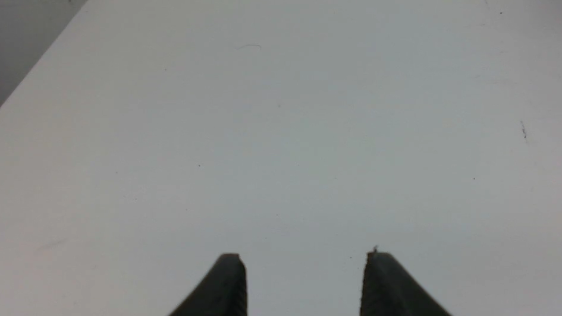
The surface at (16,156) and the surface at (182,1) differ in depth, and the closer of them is the surface at (16,156).
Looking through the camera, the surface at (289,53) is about 44.3 centimeters away.
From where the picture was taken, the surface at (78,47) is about 49.2 centimeters away.
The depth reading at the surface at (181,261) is 29.3 centimeters.
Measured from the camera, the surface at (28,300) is 28.7 centimeters away.
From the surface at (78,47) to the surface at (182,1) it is 11.2 centimeters.
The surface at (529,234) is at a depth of 27.9 centimeters.
